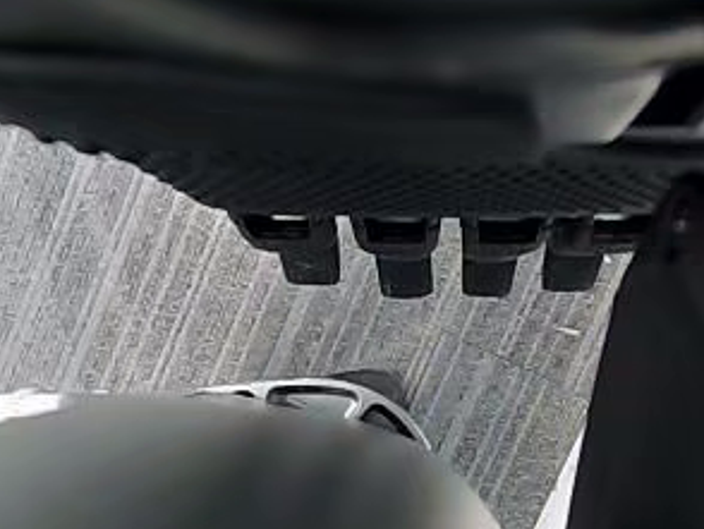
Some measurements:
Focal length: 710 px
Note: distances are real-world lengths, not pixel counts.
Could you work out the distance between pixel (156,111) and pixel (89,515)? 3.8 cm
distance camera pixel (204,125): 6.9 cm
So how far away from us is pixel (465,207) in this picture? 9.0 cm
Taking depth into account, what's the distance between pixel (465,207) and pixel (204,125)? 3.4 cm
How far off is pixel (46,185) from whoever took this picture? 65.6 cm
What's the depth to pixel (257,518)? 7.1 cm
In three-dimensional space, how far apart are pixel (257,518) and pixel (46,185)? 63.8 cm
